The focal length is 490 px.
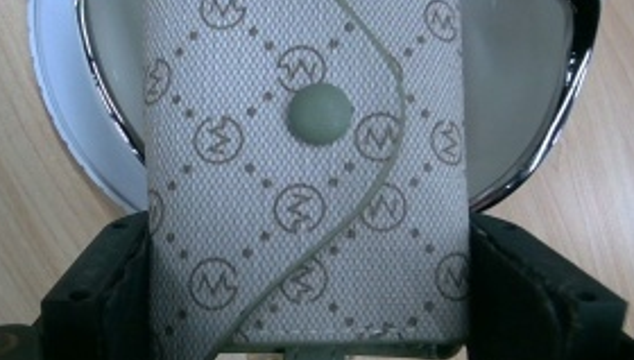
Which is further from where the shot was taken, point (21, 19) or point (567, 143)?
point (567, 143)

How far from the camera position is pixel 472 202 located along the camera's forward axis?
0.128 meters

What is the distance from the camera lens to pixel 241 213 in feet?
0.267

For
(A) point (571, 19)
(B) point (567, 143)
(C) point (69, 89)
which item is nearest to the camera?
(A) point (571, 19)

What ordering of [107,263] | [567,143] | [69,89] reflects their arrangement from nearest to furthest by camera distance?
1. [107,263]
2. [69,89]
3. [567,143]

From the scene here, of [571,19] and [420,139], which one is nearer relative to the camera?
[420,139]

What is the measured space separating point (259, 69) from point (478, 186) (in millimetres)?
70

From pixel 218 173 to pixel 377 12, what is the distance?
0.125 feet

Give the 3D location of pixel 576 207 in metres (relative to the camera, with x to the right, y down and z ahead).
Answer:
(0.138, 0.015, 0.277)

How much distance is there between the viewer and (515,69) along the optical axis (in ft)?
0.420

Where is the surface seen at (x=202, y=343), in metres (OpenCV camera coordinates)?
(-0.019, 0.027, 0.079)

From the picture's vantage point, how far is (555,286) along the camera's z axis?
0.235 feet

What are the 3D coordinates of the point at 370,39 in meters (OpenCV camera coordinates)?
(0.009, -0.023, 0.086)

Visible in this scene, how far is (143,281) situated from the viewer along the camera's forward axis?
3.06 inches

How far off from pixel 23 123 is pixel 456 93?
0.155 metres

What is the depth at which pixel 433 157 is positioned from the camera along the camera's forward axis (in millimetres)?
86

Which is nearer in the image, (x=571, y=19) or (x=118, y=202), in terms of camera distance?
(x=571, y=19)

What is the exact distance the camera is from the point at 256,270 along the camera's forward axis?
81 millimetres

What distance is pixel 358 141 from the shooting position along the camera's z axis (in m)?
0.084

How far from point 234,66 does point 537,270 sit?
0.058 m

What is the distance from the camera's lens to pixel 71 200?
0.581 feet

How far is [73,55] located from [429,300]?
0.479 ft
